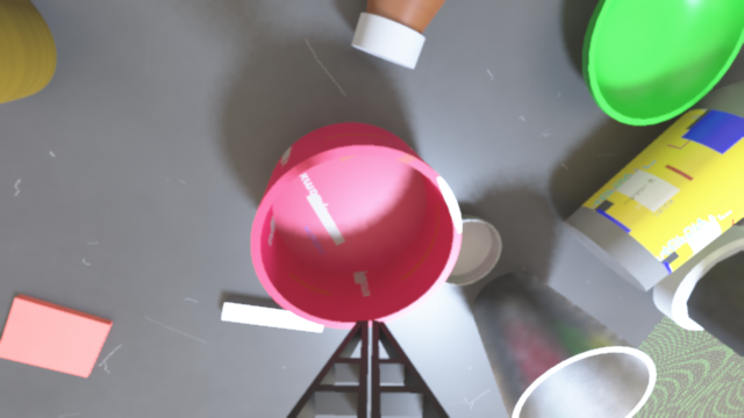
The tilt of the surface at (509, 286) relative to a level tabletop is 81 degrees.
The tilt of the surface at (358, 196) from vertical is 90 degrees.
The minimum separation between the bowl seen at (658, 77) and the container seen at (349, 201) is 9.1 cm.
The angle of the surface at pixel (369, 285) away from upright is 1 degree.
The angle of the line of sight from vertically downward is 27 degrees.
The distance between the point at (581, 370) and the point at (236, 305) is 23.3 cm.
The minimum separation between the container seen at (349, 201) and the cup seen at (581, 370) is 6.4 cm.
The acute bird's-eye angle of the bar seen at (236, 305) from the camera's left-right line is 18 degrees.
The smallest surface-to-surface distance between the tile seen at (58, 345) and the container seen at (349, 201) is 12.2 cm.
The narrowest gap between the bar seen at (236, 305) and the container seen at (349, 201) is 3.4 cm.
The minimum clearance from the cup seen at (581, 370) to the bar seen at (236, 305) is 10.8 cm.
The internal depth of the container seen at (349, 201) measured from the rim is 4.4 cm.
